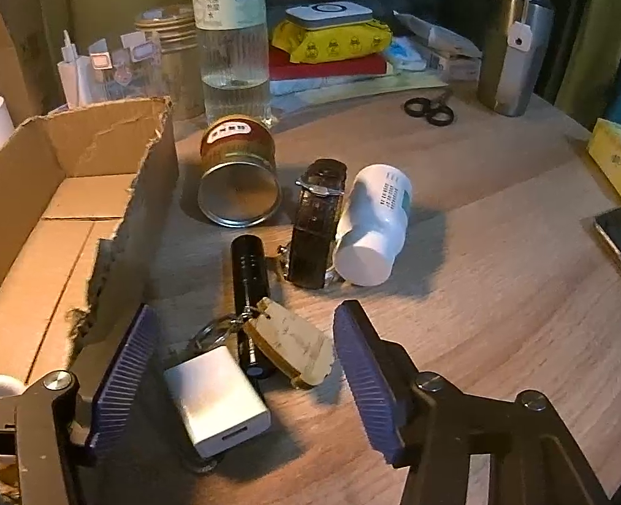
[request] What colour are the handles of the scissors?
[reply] The scissors' handles are black.
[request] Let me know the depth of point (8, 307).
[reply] From the lens, point (8, 307) is about 18.2 cm away.
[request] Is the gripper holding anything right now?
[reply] No, the gripper's jaws are open and not holding anything.
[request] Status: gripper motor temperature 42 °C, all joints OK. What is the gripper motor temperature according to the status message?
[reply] The gripper motor temperature is 42 °C.
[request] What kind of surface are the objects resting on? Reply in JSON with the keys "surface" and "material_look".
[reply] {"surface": "tabletop", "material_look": "wood grain"}
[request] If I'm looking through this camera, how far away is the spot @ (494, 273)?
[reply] Along the camera's viewing axis, the spot @ (494, 273) is 24.3 cm out.
